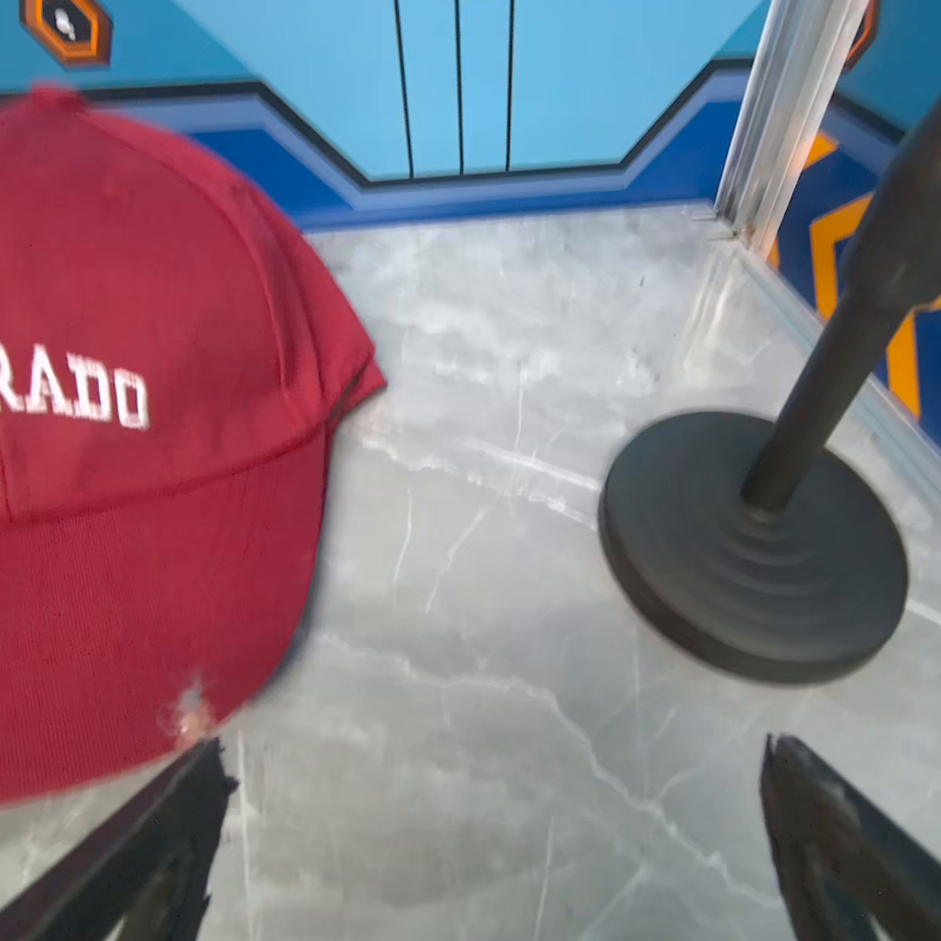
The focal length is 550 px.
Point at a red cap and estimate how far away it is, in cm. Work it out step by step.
Pixel: (86, 350)
Opposite edges: (54, 789), (108, 116)
Size in the image = √((108 − 54)² + (789 − 116)²) = 675 px
Actual size ≈ 21.0 cm
Distance from the camera = focal length × actual size ÷ size in the image = 550 × 21.0 ÷ 675 = 17.1 cm
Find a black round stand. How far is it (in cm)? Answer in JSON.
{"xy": [779, 593], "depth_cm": 19.1}
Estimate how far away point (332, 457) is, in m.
0.25
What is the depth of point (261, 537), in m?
0.20
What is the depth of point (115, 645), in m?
0.16
